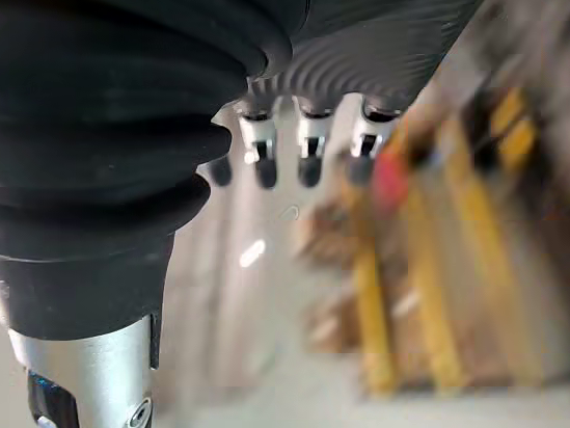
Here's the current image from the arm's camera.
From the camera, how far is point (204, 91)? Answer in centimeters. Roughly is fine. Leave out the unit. 7
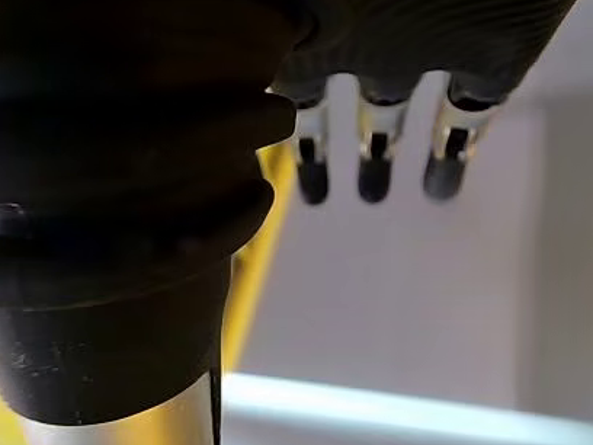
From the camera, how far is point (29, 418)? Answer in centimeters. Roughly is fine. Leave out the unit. 8
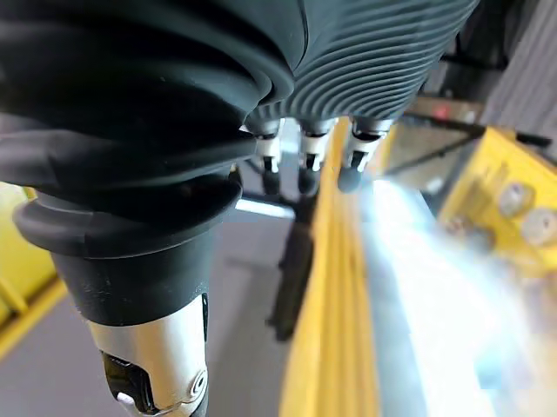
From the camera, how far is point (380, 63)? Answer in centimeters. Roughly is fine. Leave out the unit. 8
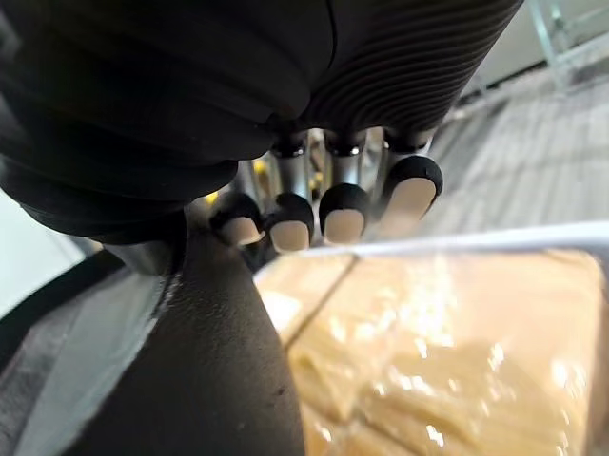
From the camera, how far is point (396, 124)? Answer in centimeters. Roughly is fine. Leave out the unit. 9
